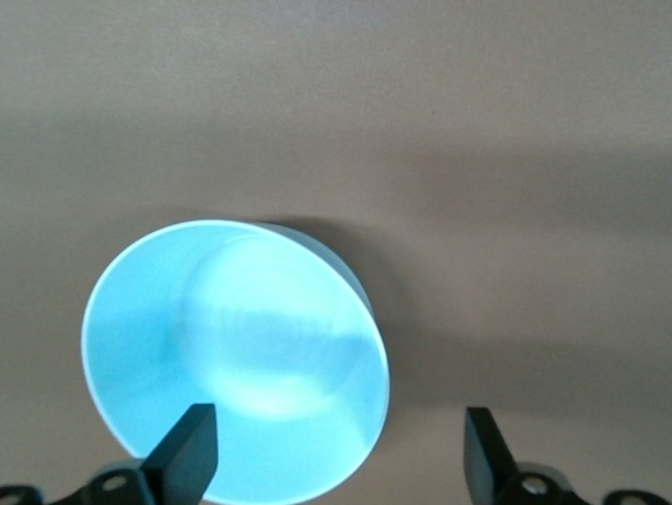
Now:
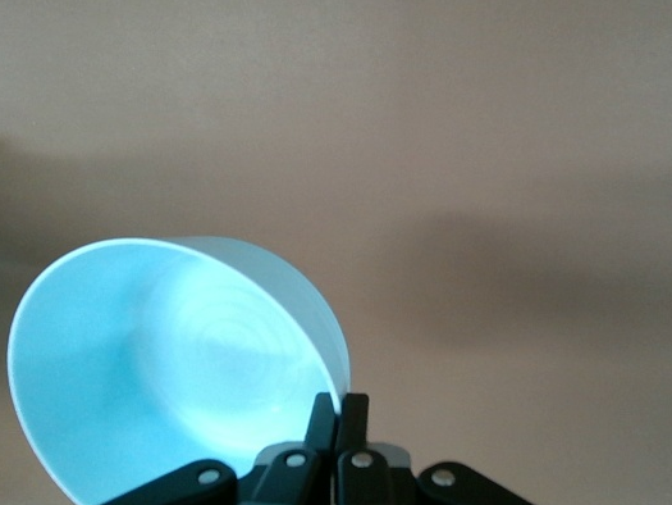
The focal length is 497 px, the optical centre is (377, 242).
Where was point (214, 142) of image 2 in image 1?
[78, 190]
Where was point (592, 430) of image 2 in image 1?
out of view
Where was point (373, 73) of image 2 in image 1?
[418, 67]
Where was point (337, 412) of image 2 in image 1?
on the gripper
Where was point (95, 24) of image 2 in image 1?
out of view
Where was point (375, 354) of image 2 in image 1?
out of view
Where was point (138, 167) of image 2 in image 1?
out of view
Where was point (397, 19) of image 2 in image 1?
out of view
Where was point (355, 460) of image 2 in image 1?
on the gripper
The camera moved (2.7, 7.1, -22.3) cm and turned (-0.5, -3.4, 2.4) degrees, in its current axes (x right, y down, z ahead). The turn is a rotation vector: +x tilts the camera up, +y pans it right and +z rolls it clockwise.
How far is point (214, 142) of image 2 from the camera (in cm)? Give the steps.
Same point in image 1: (78, 190)
Lens distortion: small
With the camera's turn undone = (78, 190) rotated by (0.5, 3.4, -2.4) degrees = (115, 199)
Shift in x = 115 - 214 = -99 px
Pixels from centre = 115 - 377 = -262 px
Depth = (focal length × move right - pixels from centre × move ahead) / shift = (497 × 2.7 - (-262) × (-22.3)) / (-99) = (1341.9 - 5842.6) / (-99) = -4500.7 / (-99) = 45.5 cm
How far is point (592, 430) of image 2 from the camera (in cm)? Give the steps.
Same point in image 1: out of view, so can't triangulate
Estimated depth ≈ 47.0 cm
